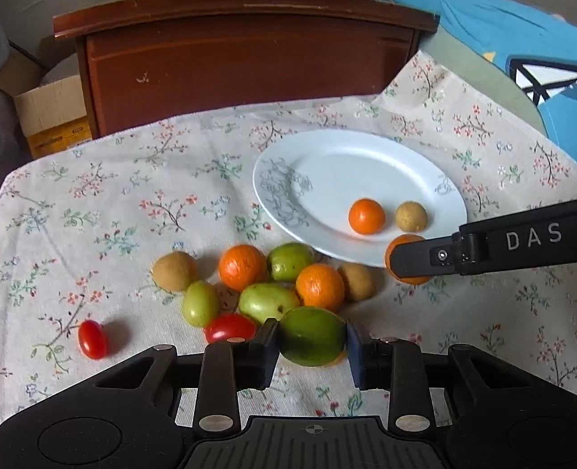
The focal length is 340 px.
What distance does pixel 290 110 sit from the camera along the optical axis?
426 mm

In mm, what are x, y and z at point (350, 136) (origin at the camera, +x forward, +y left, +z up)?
(370, -70, 114)

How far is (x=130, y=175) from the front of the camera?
1.018ft

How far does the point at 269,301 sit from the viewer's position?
19.7cm

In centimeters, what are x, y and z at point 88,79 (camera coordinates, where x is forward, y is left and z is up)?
(29.9, 22.8, 17.4)

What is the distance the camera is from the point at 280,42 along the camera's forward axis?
356 millimetres

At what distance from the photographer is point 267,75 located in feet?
1.27

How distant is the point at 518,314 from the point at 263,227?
225 mm

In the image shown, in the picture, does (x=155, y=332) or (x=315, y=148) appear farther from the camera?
(x=315, y=148)

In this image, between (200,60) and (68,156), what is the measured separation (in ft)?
0.61

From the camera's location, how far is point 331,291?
203 millimetres

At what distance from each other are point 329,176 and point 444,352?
0.20 metres

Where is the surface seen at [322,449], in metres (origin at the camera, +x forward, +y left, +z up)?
(0.053, -0.006, -0.040)

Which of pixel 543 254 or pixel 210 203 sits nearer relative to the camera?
pixel 543 254

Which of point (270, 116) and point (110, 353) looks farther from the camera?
point (270, 116)

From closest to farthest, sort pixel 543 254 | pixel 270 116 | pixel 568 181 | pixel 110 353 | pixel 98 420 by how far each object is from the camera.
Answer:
pixel 98 420 < pixel 543 254 < pixel 110 353 < pixel 568 181 < pixel 270 116

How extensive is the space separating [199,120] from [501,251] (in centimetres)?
36.0

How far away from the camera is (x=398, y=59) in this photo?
0.43 meters

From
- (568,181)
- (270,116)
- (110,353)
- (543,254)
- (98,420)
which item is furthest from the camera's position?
(270,116)

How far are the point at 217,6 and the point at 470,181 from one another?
0.35 meters

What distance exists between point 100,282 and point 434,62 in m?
0.47

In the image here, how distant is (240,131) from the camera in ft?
1.20

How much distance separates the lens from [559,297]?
0.769 feet
